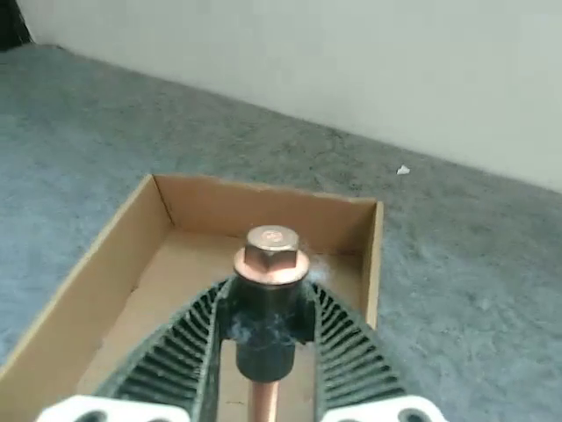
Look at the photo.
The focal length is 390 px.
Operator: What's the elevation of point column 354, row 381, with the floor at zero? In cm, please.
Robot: 13.0
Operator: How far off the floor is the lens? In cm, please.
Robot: 21.4
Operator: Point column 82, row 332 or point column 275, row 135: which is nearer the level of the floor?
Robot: point column 275, row 135
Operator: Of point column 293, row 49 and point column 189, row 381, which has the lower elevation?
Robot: point column 293, row 49
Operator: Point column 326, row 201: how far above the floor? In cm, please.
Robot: 4.8
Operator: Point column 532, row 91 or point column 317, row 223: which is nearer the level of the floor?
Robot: point column 317, row 223
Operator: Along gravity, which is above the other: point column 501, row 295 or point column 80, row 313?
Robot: point column 80, row 313
